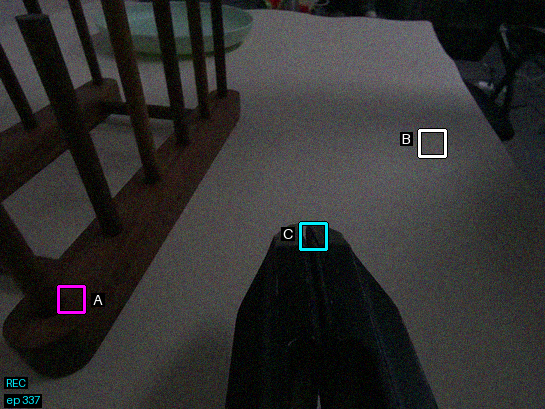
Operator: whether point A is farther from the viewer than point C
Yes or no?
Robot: Yes
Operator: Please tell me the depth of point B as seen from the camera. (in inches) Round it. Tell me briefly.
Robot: Point B appears at a camera distance of 10 inches.
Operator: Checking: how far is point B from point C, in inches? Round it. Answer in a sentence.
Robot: In the real scene, point B and point C are separated by 8 inches, point to point.
